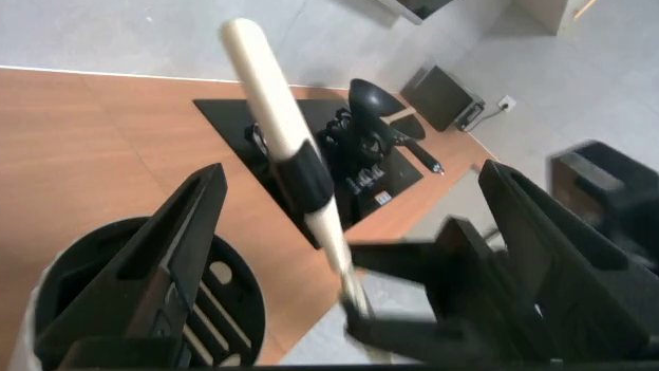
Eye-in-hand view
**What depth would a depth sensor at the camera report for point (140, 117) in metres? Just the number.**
0.58

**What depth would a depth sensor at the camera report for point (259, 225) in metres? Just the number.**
0.59

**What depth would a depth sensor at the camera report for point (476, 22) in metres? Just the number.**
1.76

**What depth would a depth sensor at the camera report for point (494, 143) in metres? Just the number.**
2.07

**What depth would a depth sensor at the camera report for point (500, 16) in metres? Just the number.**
1.90

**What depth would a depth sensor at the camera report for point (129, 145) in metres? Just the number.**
0.53

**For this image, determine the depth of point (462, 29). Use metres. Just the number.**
1.69

